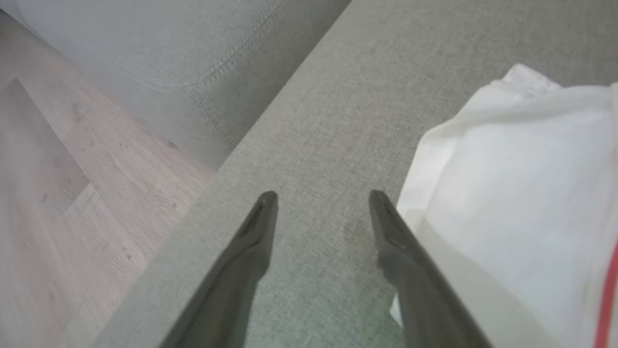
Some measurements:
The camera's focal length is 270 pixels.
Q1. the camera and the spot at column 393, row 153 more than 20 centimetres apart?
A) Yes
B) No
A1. B

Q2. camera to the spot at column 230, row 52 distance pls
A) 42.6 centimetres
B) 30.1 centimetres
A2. B

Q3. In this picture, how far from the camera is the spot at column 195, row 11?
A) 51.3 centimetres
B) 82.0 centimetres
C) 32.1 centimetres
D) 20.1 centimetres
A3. C

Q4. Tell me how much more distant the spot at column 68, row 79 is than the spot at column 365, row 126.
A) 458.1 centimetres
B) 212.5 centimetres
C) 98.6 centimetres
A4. C

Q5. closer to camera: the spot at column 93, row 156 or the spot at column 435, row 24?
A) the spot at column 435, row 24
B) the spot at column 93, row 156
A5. A

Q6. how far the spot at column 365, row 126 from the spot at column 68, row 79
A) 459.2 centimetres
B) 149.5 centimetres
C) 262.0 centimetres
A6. B

